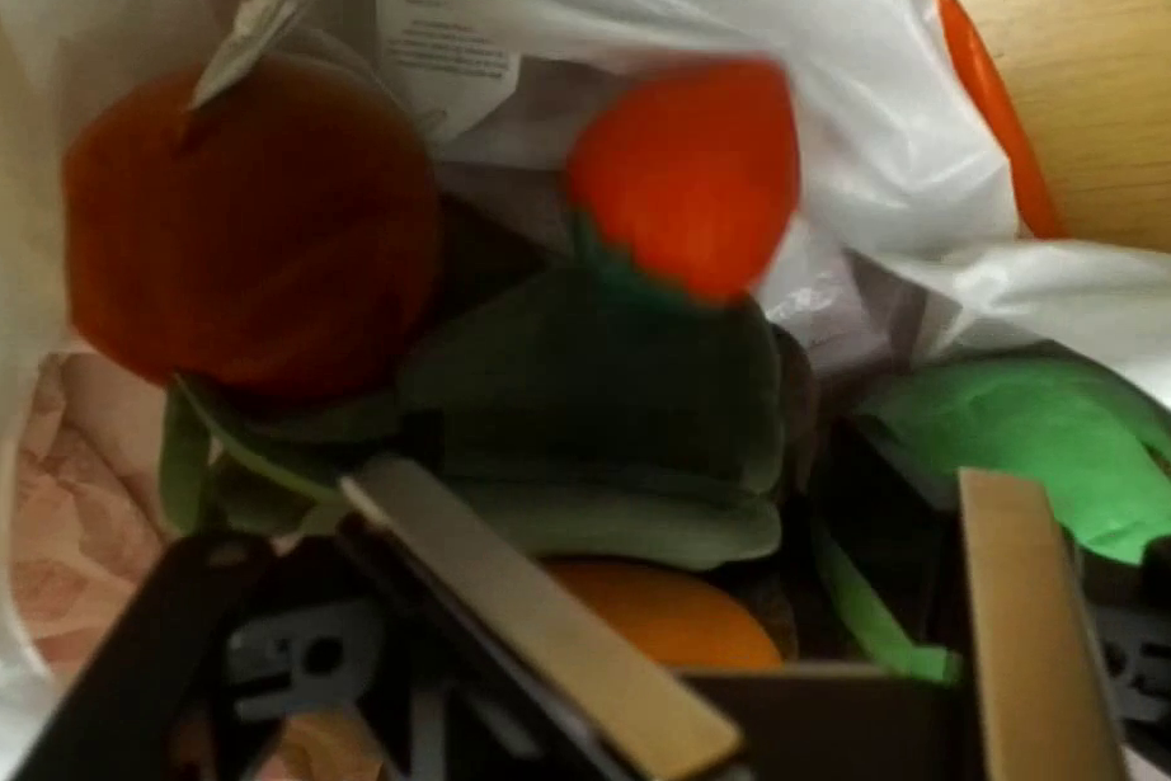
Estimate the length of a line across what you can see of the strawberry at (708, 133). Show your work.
Actual span ≈ 4.1 cm
Edges: (640, 268), (747, 59)
Span in pixels = √((747 - 640)² + (268 - 59)²) = 235 px
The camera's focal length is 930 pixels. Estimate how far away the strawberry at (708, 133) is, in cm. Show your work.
Distance = focal length · actual span / span in pixels = 930 · 4.1 / 235 = 16.2 cm
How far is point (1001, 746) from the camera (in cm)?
7.4
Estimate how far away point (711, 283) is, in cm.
17.1
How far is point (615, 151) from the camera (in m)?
0.168
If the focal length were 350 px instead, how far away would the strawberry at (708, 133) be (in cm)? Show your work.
Distance = focal length · actual span / span in pixels = 350 · 4.1 / 235 = 6.1 cm
